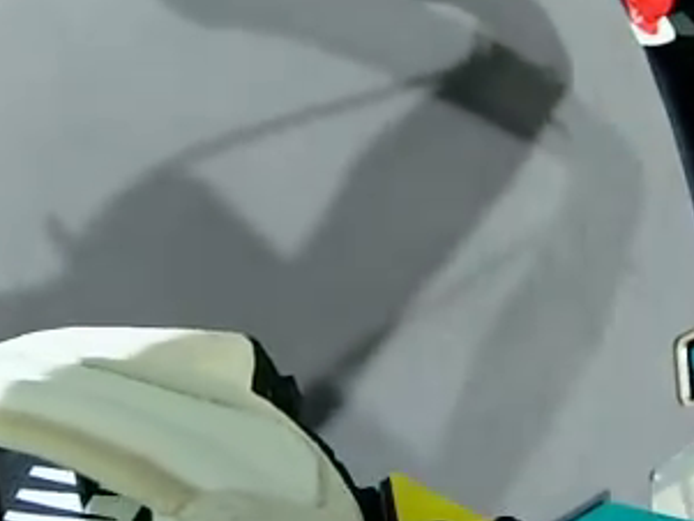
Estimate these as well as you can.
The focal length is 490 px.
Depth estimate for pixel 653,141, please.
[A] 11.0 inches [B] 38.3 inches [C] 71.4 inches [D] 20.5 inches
[D] 20.5 inches
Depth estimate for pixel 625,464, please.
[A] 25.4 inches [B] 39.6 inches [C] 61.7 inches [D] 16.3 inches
[D] 16.3 inches
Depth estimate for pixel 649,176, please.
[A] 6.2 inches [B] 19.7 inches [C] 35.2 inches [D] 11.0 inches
[B] 19.7 inches
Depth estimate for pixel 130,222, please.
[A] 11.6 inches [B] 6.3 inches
[A] 11.6 inches
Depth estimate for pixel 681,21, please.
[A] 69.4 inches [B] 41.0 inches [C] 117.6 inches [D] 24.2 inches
[A] 69.4 inches
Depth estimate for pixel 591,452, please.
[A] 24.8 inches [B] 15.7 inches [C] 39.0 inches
[B] 15.7 inches
